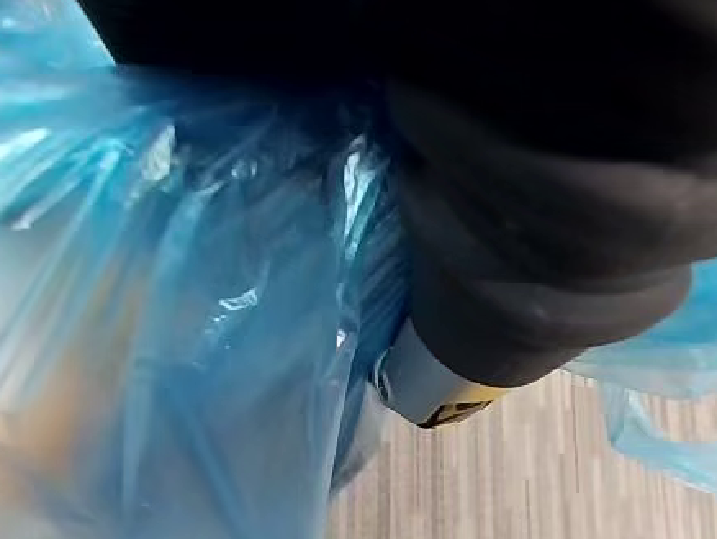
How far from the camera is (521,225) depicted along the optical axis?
0.212ft

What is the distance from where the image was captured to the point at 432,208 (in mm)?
73

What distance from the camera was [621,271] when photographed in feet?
0.207

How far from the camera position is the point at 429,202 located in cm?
7.4

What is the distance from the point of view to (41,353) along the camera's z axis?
112 mm

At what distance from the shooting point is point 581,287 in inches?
2.63

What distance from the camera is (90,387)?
0.362 ft

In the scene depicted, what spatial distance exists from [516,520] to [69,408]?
100.8 centimetres

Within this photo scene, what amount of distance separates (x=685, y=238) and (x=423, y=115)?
3.6 cm

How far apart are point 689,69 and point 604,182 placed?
0.045 ft

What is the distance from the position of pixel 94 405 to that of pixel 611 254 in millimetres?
106

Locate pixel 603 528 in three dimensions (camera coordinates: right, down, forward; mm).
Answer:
(577, 611, 1059)

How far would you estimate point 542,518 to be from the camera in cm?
95.7

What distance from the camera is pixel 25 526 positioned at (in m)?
0.108

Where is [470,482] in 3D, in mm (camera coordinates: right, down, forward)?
(209, 400, 874)

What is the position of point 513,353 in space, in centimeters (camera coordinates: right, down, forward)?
(2.5, 1.4, 7.8)
